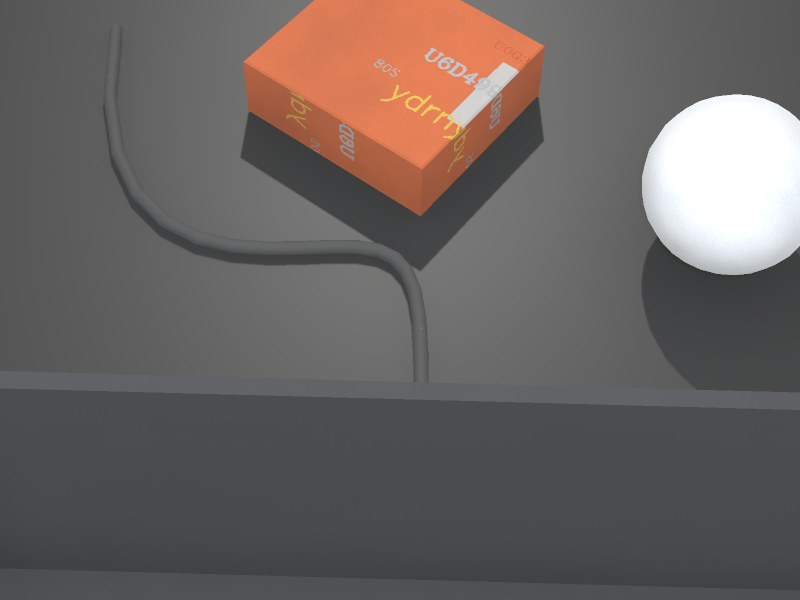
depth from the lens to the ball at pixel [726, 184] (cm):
52
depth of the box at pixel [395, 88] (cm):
58
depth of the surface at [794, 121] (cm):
53
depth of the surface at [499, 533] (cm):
46
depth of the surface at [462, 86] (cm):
58
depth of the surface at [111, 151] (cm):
59
